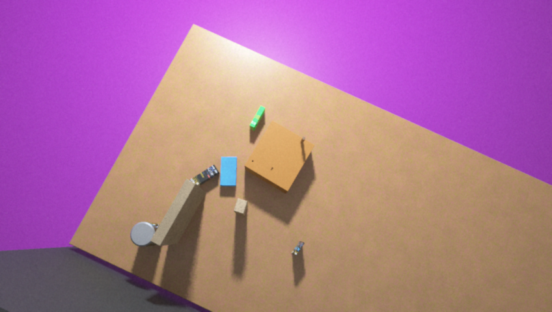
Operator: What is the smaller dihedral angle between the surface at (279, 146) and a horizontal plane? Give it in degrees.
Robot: 0 deg
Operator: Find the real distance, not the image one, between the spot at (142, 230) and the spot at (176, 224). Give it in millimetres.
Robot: 114 millimetres
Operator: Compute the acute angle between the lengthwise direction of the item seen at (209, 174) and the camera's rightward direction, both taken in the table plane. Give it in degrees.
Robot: 34 deg
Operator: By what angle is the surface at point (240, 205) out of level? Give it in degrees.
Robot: 0 deg
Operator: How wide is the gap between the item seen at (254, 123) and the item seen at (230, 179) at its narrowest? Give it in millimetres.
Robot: 106 millimetres
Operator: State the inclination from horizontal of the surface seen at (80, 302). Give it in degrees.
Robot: 90 deg
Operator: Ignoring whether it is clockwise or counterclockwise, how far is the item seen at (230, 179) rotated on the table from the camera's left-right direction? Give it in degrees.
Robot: 89 deg
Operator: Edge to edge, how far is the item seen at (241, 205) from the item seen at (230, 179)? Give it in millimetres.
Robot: 49 millimetres
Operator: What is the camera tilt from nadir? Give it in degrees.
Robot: 12 deg
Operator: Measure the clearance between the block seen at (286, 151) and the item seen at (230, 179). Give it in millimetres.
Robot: 26 millimetres
